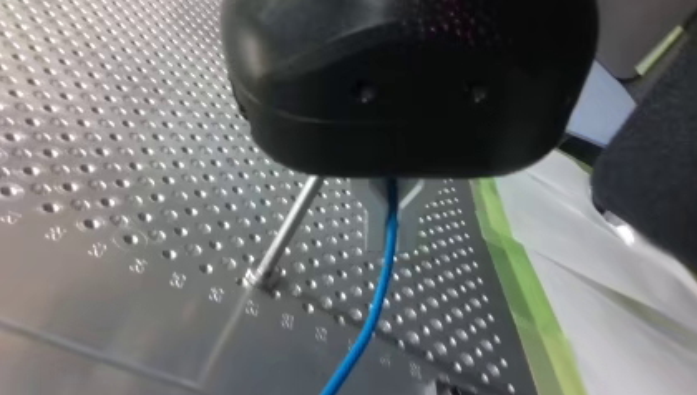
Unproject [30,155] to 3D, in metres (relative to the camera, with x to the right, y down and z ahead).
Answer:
(-0.170, -0.023, 0.273)

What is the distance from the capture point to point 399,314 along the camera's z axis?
317mm

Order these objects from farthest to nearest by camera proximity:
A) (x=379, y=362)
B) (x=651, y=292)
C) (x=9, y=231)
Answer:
(x=651, y=292)
(x=379, y=362)
(x=9, y=231)

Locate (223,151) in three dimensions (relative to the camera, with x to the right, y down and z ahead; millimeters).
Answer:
(-91, -33, 369)

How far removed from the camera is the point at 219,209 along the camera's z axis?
12.31 inches

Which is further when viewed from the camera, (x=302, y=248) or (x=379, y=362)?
(x=302, y=248)

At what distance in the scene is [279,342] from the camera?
25.4 cm

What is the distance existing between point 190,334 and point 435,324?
0.16 m

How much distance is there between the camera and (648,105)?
0.80m

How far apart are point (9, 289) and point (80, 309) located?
2.8 centimetres

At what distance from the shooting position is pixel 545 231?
0.56 m

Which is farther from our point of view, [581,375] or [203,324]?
[581,375]

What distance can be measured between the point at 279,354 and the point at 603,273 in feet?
1.44

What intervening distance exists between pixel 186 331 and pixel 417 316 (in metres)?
0.15

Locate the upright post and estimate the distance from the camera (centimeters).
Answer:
(287, 229), 26.4 centimeters

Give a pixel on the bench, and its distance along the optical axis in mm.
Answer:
(97, 123), 321 mm

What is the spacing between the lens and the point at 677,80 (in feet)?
2.54

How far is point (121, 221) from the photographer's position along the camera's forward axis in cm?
26.9

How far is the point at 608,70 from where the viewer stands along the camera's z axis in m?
1.29
